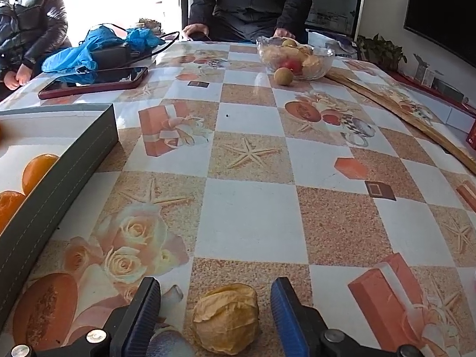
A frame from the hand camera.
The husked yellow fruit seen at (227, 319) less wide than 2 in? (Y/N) Y
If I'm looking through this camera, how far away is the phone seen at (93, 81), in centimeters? Approximately 32.2 cm
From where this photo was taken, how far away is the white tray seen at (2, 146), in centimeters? Approximately 21.9 cm
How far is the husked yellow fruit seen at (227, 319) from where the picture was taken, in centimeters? Approximately 10.1 cm
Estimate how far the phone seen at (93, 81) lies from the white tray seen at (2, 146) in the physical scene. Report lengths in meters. Approximately 0.166 m
